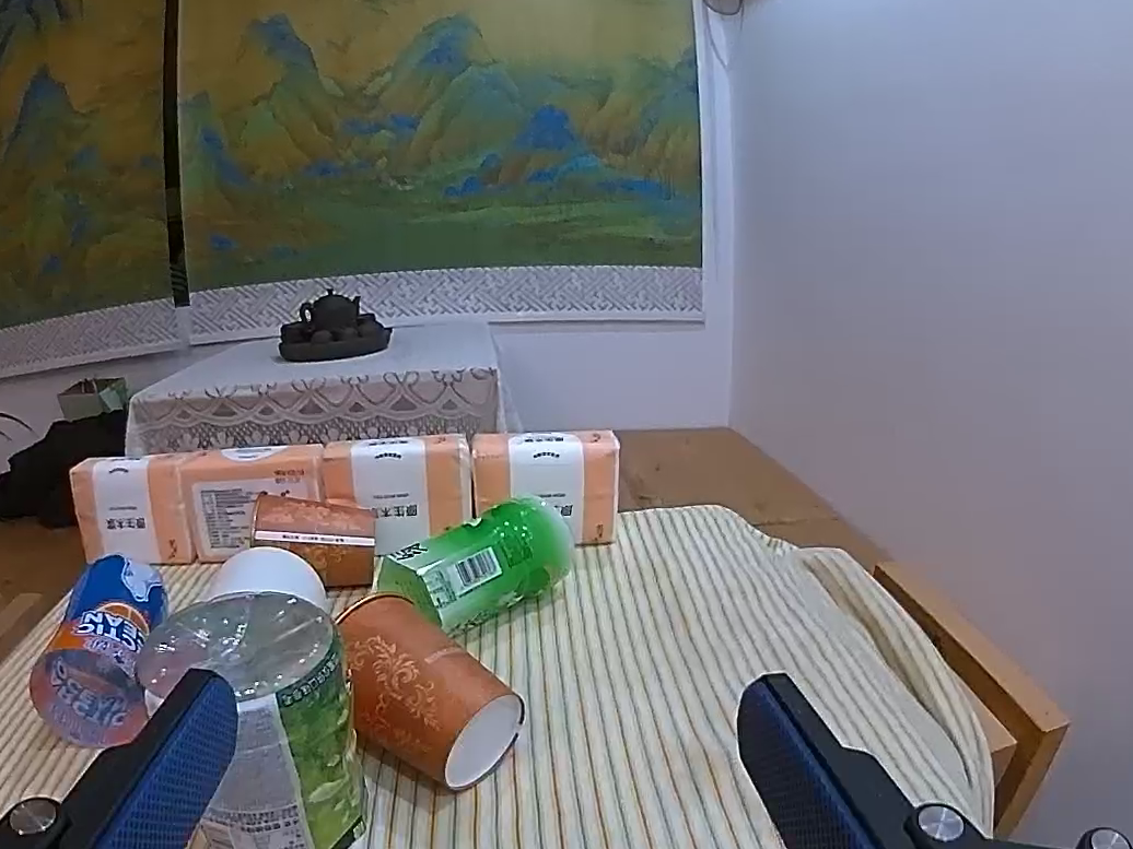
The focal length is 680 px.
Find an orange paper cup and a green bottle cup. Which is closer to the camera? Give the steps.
Orange paper cup: at (429, 700), depth ~ 27.9 cm
Green bottle cup: at (502, 558), depth ~ 41.4 cm
Comparison: 27.9 < 41.4
Closer to the camera: orange paper cup
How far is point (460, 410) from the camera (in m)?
1.17
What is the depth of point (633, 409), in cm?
193.2
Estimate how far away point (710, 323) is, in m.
1.84
